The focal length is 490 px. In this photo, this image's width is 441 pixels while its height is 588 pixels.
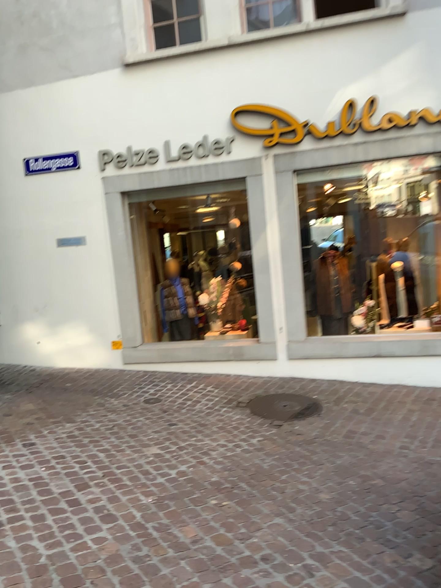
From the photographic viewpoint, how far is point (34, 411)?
4426 millimetres

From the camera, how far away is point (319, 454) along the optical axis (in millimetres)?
3580

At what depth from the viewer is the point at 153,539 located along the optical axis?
244 cm

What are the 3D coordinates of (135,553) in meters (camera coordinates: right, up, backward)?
(-0.41, -1.25, -2.33)

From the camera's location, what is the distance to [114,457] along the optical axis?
136 inches

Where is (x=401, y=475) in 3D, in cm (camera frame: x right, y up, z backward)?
(120, -122, -325)

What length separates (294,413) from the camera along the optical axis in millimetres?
4527

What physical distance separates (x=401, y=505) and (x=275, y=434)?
4.30 feet

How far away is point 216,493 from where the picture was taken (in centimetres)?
294

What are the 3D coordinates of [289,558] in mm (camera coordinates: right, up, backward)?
(324, -1267, -2328)

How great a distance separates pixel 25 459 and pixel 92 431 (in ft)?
2.18

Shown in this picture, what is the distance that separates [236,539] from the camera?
246 cm

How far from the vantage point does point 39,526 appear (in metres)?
2.53

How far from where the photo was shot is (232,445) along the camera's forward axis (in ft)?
12.3
